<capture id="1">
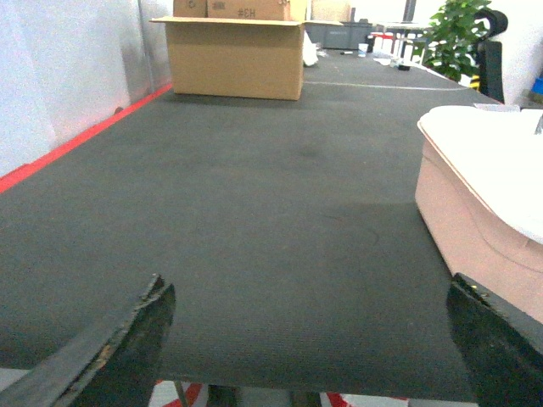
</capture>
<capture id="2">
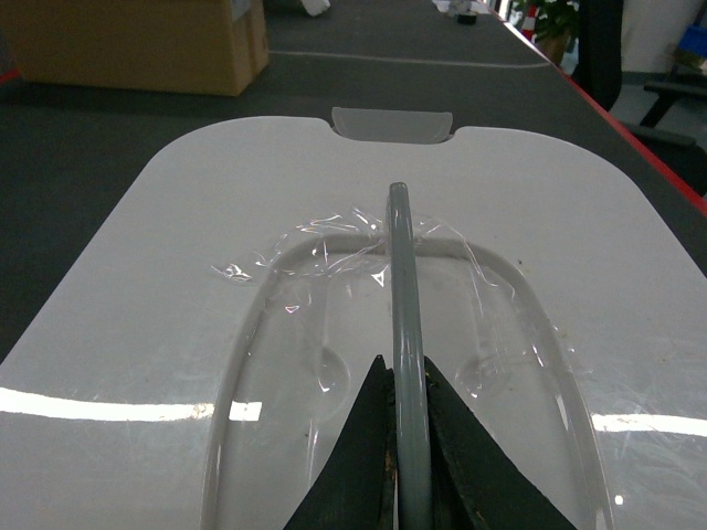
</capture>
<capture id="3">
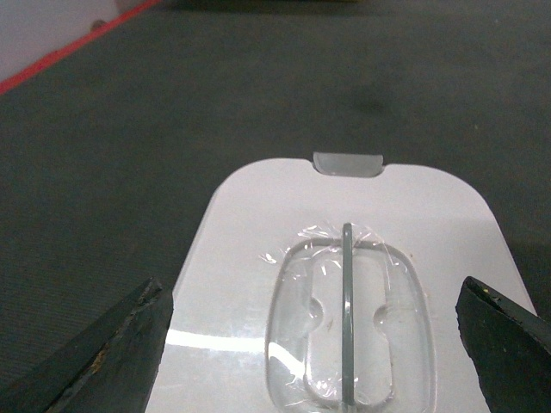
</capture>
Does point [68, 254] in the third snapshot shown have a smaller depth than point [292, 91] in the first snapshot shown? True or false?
true
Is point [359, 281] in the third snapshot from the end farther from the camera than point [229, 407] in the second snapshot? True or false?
true
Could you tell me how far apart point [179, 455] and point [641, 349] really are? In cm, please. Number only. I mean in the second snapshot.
13.7
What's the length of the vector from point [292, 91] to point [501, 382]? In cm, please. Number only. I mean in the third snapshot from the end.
120.3
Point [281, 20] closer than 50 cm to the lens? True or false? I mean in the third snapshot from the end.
false
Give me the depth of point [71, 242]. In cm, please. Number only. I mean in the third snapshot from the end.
46.8
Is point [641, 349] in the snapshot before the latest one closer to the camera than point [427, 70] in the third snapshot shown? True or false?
true
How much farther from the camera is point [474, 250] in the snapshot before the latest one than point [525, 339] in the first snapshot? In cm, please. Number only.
9.9
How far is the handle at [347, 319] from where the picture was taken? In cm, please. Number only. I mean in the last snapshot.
19.3
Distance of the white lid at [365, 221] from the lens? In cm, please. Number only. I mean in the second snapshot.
17.7
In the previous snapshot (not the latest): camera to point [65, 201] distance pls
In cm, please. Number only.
59.6
